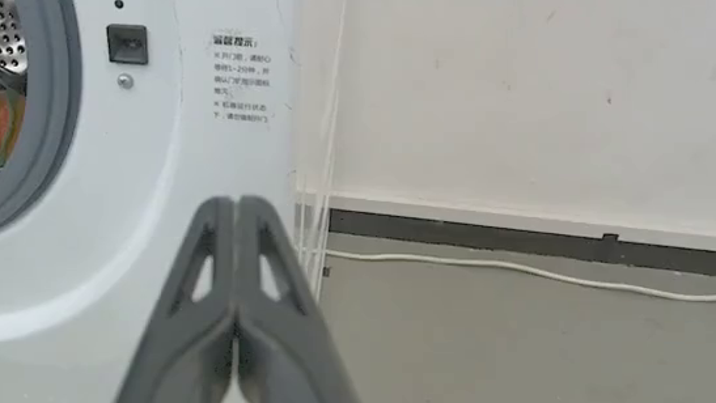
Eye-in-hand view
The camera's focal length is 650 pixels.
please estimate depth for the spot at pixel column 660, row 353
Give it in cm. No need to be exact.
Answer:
roughly 87 centimeters
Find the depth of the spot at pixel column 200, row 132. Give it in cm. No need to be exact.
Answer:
roughly 34 centimeters
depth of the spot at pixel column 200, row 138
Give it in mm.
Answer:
roughly 340 millimeters
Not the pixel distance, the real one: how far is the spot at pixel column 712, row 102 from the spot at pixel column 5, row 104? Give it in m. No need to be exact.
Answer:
roughly 0.82 meters
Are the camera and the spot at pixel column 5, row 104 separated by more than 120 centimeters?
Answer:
no
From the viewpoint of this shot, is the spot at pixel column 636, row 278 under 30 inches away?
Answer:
no
